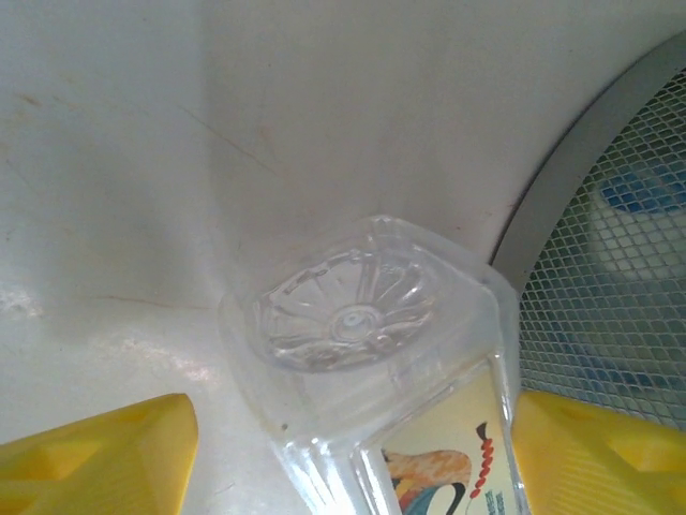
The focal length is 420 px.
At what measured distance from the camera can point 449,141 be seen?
0.395 ft

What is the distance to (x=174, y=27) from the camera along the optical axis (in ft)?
0.272

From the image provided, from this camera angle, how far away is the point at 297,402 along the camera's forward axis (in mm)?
132

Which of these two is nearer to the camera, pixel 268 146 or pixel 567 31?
pixel 268 146

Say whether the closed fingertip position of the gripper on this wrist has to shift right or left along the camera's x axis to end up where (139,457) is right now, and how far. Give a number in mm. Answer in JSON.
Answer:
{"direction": "left", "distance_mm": 36}

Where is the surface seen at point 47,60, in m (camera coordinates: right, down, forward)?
(-0.055, -0.036, 0.077)

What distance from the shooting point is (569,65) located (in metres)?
0.126

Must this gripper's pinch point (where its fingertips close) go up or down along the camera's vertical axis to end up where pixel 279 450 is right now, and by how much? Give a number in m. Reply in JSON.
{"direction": "down", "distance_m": 0.031}

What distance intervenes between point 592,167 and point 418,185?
0.052 metres

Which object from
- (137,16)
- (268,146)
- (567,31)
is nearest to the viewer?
(137,16)

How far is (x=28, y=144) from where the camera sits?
0.267 feet

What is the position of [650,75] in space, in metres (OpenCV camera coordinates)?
(0.092, -0.054, 0.125)

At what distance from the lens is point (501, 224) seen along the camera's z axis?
0.143 m

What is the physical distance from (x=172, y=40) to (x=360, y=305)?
8.4 cm

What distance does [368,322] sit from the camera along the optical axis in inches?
5.23

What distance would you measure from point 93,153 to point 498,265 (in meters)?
0.123

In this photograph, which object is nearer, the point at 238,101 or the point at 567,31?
the point at 238,101

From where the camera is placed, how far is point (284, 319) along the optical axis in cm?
12.3

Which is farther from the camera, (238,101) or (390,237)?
(390,237)

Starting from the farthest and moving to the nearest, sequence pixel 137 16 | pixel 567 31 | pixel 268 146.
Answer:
pixel 567 31 → pixel 268 146 → pixel 137 16

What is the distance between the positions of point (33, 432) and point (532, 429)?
0.389 ft

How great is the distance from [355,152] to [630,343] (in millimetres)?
87

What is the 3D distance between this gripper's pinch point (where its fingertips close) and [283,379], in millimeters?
42

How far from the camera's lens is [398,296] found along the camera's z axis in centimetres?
13.3

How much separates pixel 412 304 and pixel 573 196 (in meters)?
0.059

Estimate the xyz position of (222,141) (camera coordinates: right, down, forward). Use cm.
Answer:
(-2.8, -2.6, 9.6)

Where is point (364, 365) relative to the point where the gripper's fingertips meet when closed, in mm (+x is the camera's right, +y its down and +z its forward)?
(5, -1, 39)
